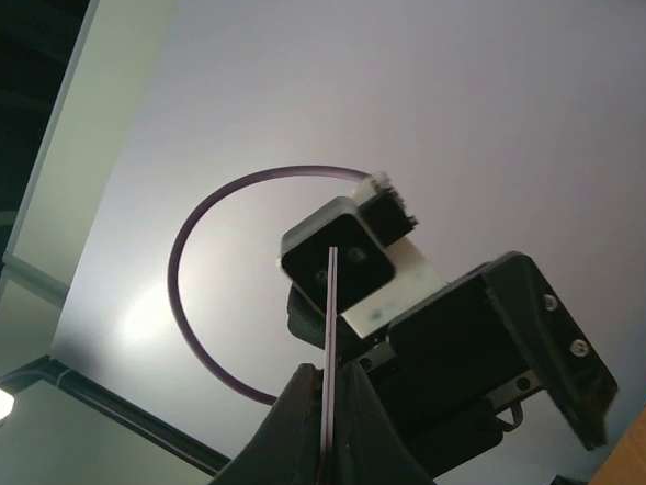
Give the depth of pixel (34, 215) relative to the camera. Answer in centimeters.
Roughly 92 centimeters
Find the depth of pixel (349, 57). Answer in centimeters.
Roughly 66 centimeters
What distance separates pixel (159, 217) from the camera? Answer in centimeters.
Roughly 76 centimeters
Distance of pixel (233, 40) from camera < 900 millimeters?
Yes
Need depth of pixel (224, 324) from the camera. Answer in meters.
Roughly 0.76 meters
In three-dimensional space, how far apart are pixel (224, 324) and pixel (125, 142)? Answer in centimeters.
Roughly 36 centimeters
